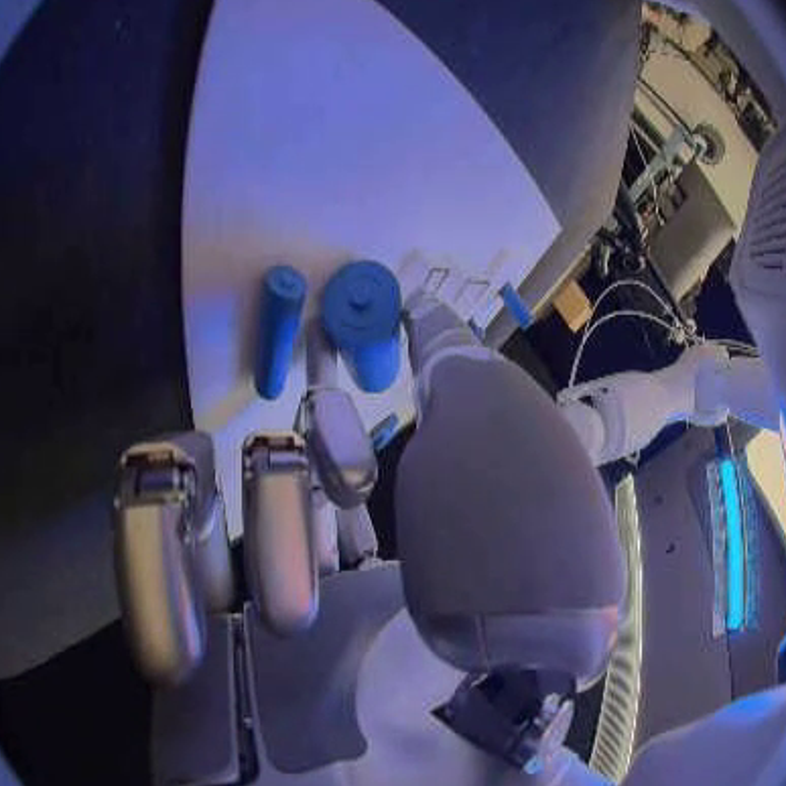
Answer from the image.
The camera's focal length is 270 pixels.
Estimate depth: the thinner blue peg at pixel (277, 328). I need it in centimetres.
8.9
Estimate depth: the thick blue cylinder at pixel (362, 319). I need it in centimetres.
11.9
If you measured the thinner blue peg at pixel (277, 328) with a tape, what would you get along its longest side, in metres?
0.047
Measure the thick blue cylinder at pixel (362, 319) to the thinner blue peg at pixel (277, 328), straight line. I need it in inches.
1.6
